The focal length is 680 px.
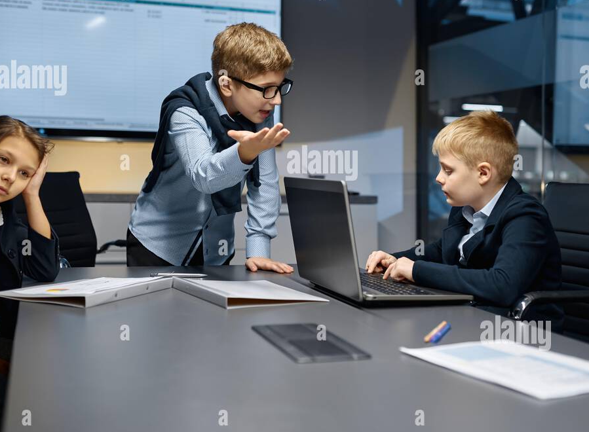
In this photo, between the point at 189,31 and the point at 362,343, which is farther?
the point at 189,31

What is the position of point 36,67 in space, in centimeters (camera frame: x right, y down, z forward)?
(-139, -81, 372)

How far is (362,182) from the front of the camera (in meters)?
4.38

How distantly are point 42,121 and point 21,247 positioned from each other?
2090 mm

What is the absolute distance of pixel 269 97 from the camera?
2.01 metres

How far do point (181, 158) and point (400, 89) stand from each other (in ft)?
9.11

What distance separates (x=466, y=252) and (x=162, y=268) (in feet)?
2.96

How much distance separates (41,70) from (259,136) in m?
2.53

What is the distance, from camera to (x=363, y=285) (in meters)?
1.58

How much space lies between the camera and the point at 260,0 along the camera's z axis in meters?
4.01

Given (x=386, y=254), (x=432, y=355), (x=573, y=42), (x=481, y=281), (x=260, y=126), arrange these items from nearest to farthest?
(x=432, y=355) < (x=481, y=281) < (x=386, y=254) < (x=260, y=126) < (x=573, y=42)

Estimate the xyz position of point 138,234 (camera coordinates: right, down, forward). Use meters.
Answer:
(-0.52, 0.06, 2.31)

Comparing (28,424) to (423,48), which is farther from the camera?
(423,48)

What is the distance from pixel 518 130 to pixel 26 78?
2.62m

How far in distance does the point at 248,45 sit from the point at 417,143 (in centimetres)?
271

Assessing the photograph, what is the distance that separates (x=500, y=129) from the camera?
1.85 m

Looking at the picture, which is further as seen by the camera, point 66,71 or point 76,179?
point 66,71

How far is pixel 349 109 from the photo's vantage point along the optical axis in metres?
4.34

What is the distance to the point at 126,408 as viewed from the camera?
2.62 ft

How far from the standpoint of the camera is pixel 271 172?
2.25 metres

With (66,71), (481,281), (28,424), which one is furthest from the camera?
(66,71)

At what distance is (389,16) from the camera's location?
14.4ft

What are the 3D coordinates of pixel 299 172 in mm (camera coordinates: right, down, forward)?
(34, -273, 4253)
